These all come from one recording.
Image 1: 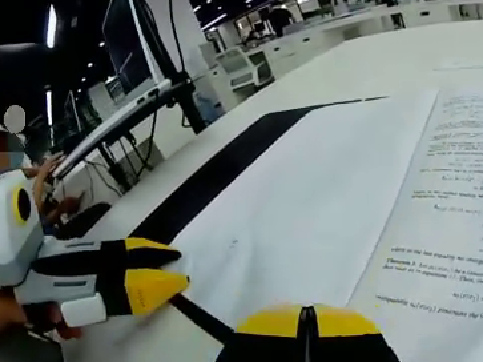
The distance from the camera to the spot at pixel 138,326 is 18.5 centimetres.
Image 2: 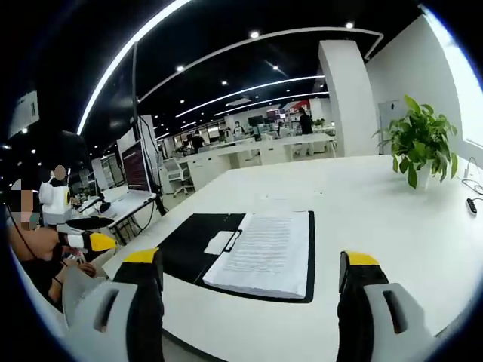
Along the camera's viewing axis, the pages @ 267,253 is 34.1 centimetres out.
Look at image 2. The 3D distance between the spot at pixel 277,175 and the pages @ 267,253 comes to 62.1 centimetres.
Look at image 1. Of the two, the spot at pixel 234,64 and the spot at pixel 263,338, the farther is the spot at pixel 234,64.
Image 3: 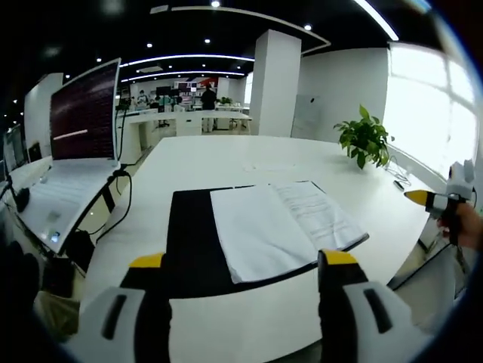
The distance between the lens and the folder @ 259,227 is 34.4 centimetres.
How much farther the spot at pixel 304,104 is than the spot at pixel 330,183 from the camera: 254.6 centimetres.
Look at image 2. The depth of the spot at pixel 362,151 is 223.3 centimetres.
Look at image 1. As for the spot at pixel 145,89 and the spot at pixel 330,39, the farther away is the spot at pixel 330,39.
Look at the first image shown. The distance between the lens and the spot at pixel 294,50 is 245.9 centimetres.
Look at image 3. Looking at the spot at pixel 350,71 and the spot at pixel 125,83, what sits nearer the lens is the spot at pixel 350,71.
